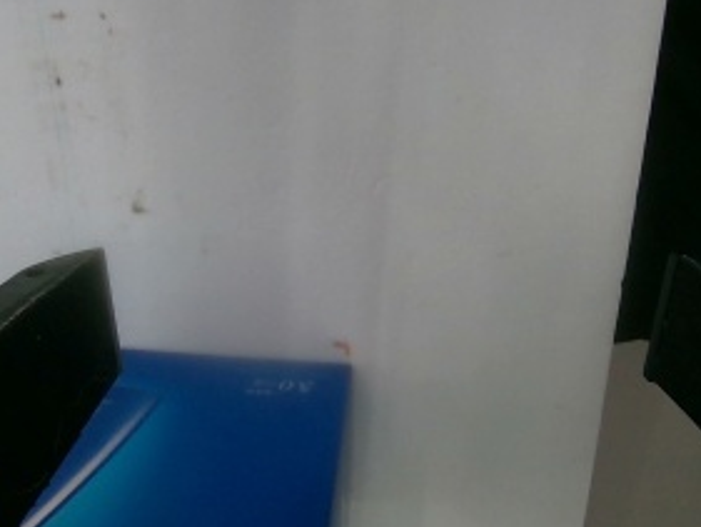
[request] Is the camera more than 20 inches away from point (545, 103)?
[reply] no
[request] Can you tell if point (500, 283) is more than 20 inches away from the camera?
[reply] no
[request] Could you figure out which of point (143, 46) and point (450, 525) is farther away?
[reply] point (450, 525)
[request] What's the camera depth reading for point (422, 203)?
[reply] about 11.0 inches
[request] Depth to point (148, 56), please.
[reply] about 10.4 inches
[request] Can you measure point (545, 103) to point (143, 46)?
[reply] about 7.8 inches
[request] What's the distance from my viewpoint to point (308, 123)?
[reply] about 10.6 inches
